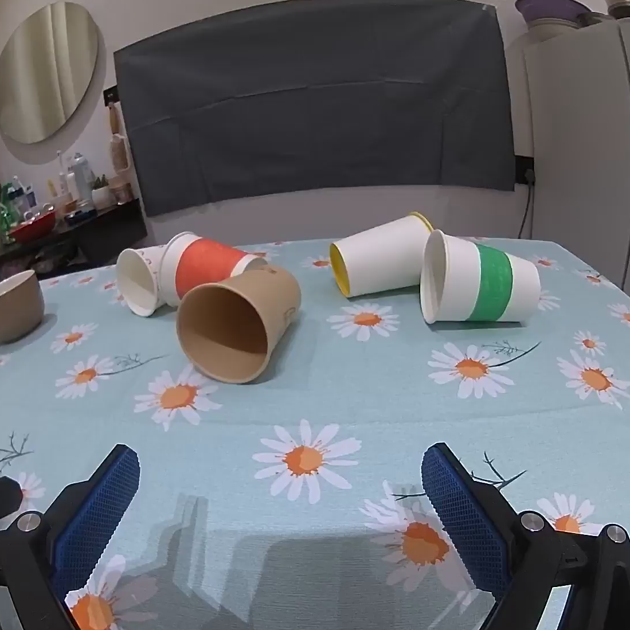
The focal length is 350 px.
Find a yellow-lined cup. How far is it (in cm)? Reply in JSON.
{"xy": [383, 266], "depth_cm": 29.2}
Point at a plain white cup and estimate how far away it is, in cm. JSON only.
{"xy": [140, 283], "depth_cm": 34.6}
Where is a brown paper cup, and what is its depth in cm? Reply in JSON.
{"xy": [237, 326], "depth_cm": 27.0}
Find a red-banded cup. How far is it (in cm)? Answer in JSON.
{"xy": [203, 272], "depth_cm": 30.0}
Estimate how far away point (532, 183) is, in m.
0.749
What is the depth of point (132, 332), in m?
0.327
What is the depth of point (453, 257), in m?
0.220
